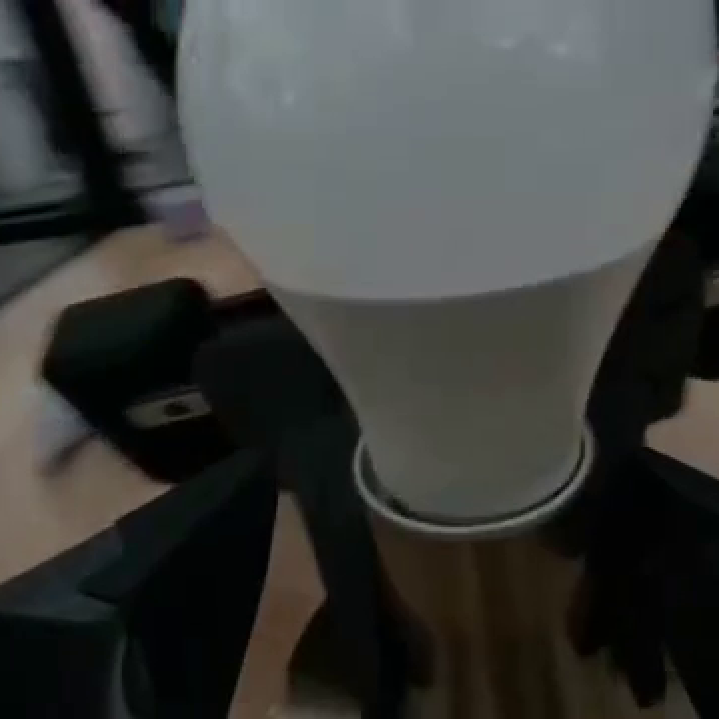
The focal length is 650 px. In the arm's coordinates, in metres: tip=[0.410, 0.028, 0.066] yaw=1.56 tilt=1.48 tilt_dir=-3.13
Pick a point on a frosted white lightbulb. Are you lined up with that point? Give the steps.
Frosted white lightbulb: pixel (446, 142)
Going straight down, the gripper lands: below the image
Offset right in the image ≈ 0.004 m
Offset up in the image ≈ -0.029 m, after correcting for the viewing angle (in raw pixels, the point is above the landing spot)
Image right, in the arm's axes = (cos(yaw), sin(yaw)) = (cos(1.56), sin(1.56)) = (0.011, 1.000)
Image up, in the arm's axes = (-sin(yaw), cos(yaw)) = (-1.000, 0.011)
Move = offset right * image right + offset up * image up = 0.004 * (0.011, 1.000) + (-0.029) * (-1.000, 0.011) = (0.029, 0.004) m
Target = tip + move = (0.410, 0.028) + (0.029, 0.004) = (0.439, 0.032) m
Length of the move = sqrt(0.029^2 + 0.004^2) = 0.029 m
Lined up (within 0.02 m)? 0.029 >= 0.02, so no
